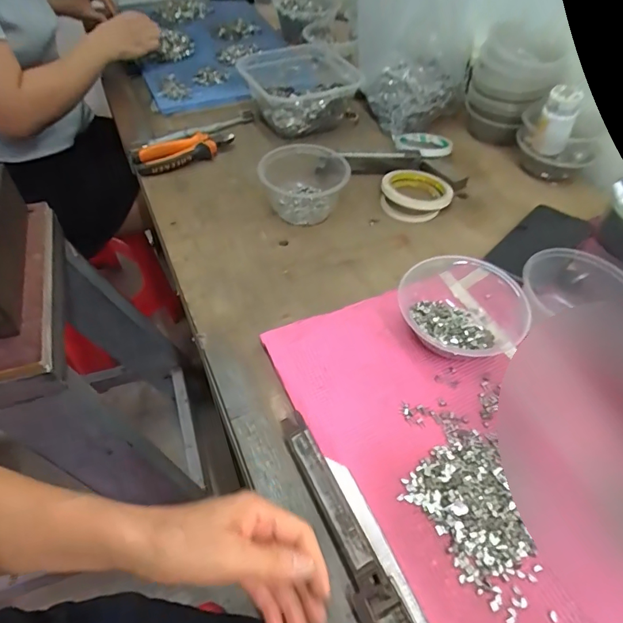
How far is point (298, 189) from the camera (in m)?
0.583
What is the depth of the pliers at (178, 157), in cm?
68.3
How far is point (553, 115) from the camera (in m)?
0.610
